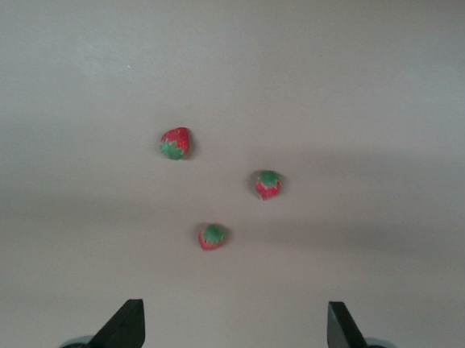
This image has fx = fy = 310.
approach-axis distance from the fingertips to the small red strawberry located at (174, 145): 194 mm
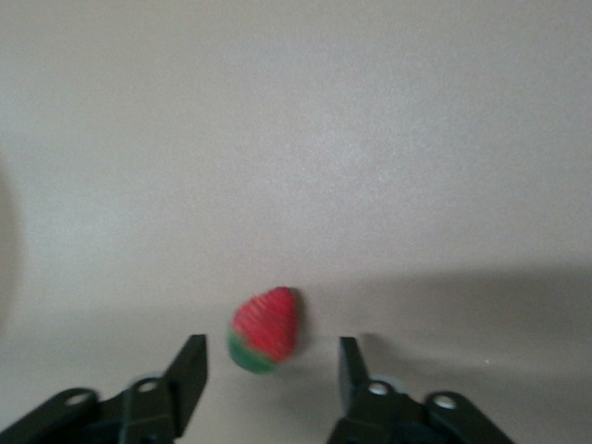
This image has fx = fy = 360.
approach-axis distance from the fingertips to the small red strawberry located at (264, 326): 10 mm
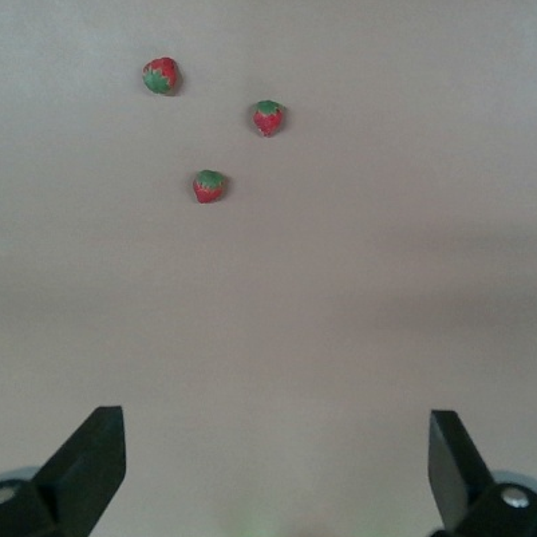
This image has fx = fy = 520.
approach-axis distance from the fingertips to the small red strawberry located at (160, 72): 380 mm
